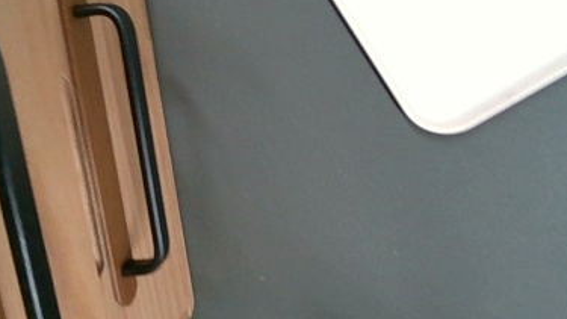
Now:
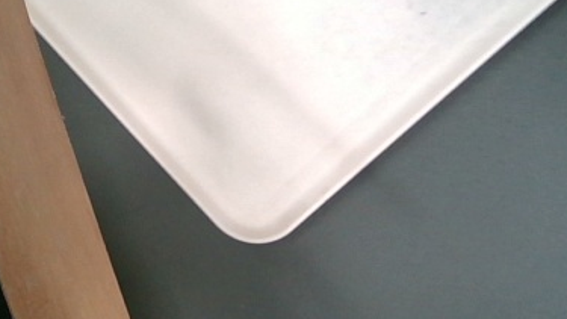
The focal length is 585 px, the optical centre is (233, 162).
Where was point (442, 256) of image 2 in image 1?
out of view
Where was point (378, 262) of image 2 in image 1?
[534, 163]
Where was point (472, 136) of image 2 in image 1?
out of view
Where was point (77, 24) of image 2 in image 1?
out of view
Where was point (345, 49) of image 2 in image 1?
out of view
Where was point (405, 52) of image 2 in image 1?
out of view
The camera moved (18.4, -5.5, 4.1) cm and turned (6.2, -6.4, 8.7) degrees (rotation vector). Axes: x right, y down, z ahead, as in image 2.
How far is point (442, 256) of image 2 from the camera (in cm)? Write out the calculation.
In image 1: out of view, so can't triangulate
Estimated depth ≈ 35.6 cm
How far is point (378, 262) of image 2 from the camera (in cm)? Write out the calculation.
In image 1: (534, 163)
Lens distortion: small
Without the rotation = (534, 163) rotated by (-6.2, 6.4, -8.7) degrees = (624, 175)
Parallax in x = 624 − 378 = 246 px
Pixels from centre = 624 − 233 = 391 px
Depth = (focal length × move right − pixels from centre × move ahead) / parallax = (585 × 18.4 − 391 × 4.1) / 246 = (10764 − 1603.1) / 246 = 9160.9 / 246 = 37.2 cm
